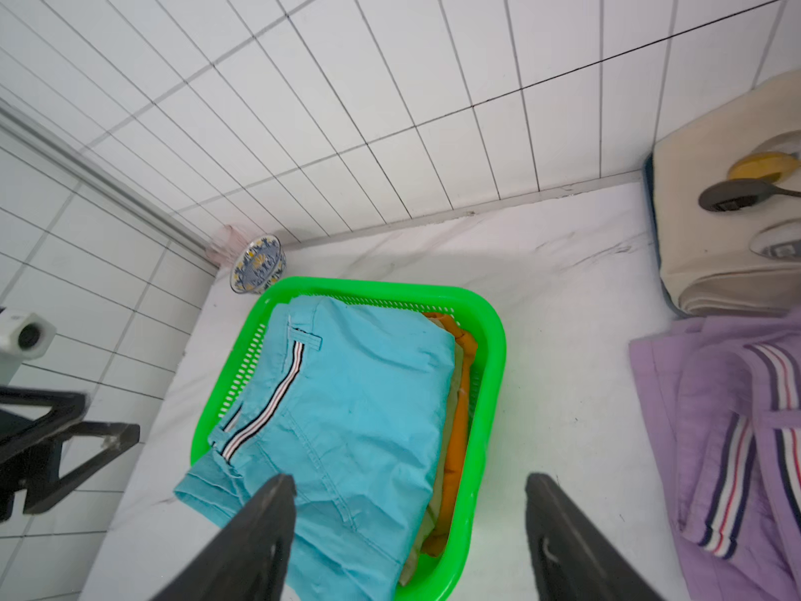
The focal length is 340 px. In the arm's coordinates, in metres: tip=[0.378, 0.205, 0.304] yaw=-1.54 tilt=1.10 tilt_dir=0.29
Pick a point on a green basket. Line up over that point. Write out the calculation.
Green basket: pixel (431, 566)
Spot straight below the gripper: (553, 525)
Gap right in the image ~ -0.092 m
Gap up in the image ~ -0.029 m
Image right, in the arm's axes = (cos(yaw), sin(yaw)) = (cos(-1.54), sin(-1.54)) = (0.031, -1.000)
Image up, in the arm's axes = (-sin(yaw), cos(yaw)) = (1.000, 0.031)
Move = gap right * image right + gap up * image up = -0.092 * (0.031, -1.000) + (-0.029) * (1.000, 0.031) = (-0.032, 0.091) m
Goal = tip + move = (0.378, 0.205) + (-0.032, 0.091) = (0.346, 0.296) m
Length of the move = sqrt((-0.032)**2 + 0.091**2) = 0.096 m
Lined up before moving (within 0.02 m)? 0.096 >= 0.02, so no
